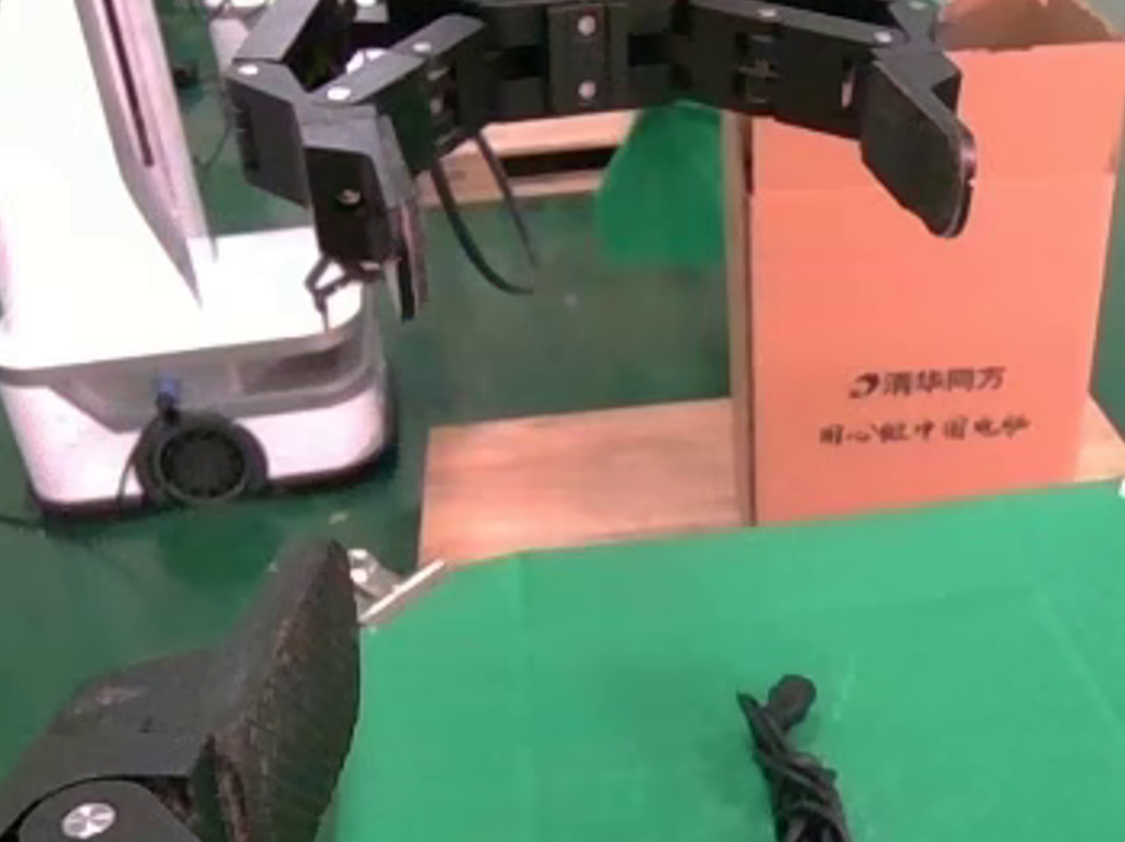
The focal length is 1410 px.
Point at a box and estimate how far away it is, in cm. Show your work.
Pixel: (908, 332)
Edges: (735, 254), (1108, 239)
Size in pixels = sqrt((1108 - 735)**2 + (254 - 239)**2) = 373 px
Real size ~ 38.0 cm
Distance from the camera = focal length * real size / size in pixels = 1410 * 38.0 / 373 = 143.6 cm
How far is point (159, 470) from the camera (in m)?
2.00
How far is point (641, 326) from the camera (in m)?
2.42
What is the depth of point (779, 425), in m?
1.50
